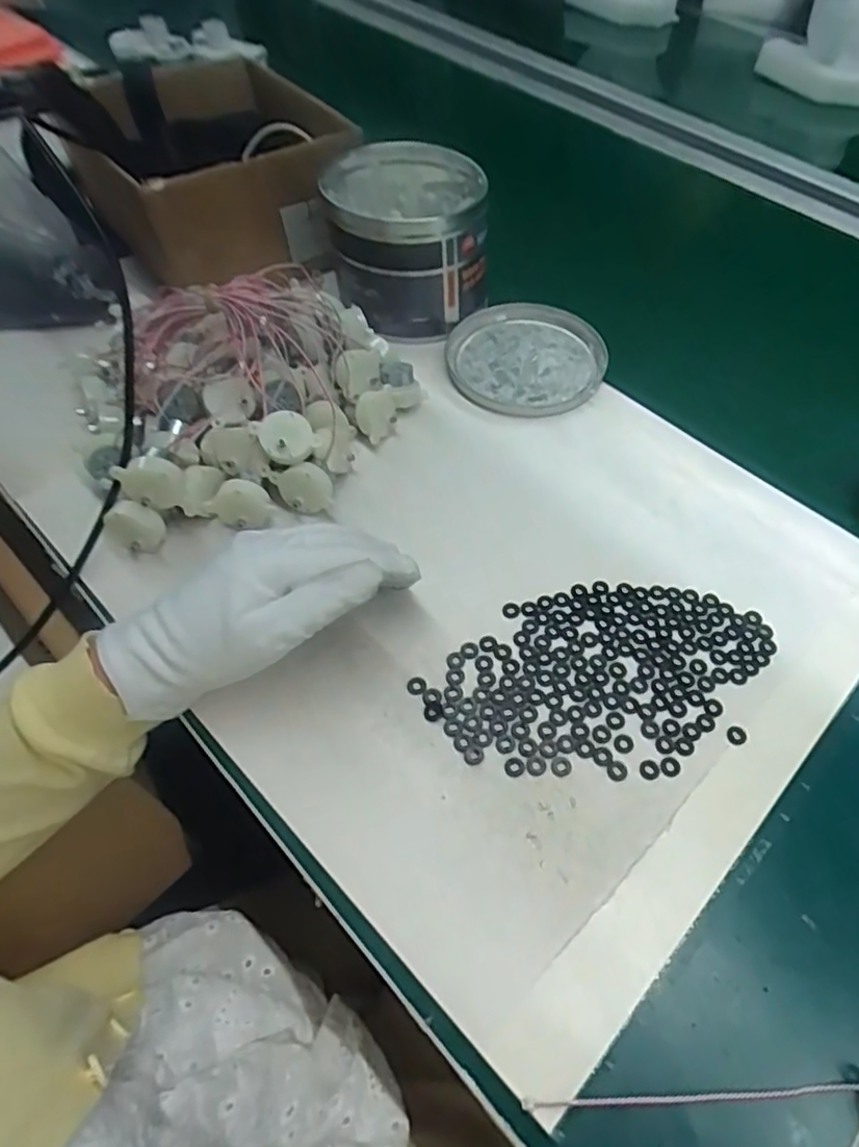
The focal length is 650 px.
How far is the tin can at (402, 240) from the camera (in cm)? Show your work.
Edge pixels: (402, 141), (402, 339)
Actual span ~ 17.2 cm
Span in the image = 339 - 141 = 198 px
Distance = focal length * actual span / span in the image = 650 * 17.2 / 198 = 56.5 cm
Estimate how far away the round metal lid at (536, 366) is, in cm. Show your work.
Edge pixels: (445, 359), (608, 359)
Actual span ~ 13.8 cm
Span in the image = 608 - 445 = 163 px
Distance = focal length * actual span / span in the image = 650 * 13.8 / 163 = 55.0 cm
